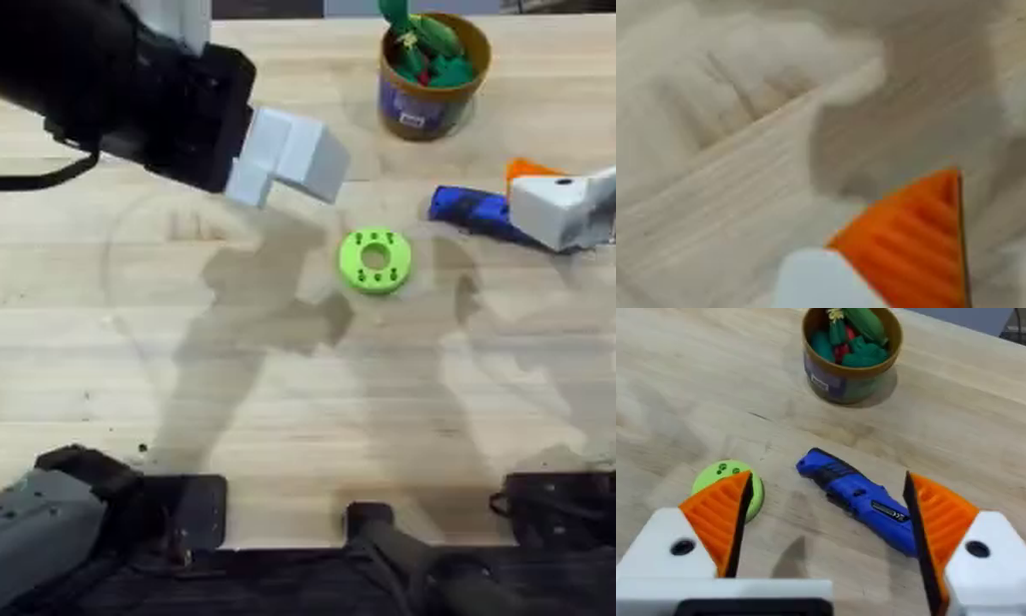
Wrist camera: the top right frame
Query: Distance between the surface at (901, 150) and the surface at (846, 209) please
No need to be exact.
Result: Around 49 mm.
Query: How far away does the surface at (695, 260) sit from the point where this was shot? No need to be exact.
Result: Around 414 mm.
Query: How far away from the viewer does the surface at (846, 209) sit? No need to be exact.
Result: Around 412 mm.
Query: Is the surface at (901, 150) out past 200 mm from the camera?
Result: Yep.
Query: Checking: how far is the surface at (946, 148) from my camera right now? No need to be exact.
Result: Around 409 mm.
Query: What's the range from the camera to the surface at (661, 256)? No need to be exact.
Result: Around 414 mm.
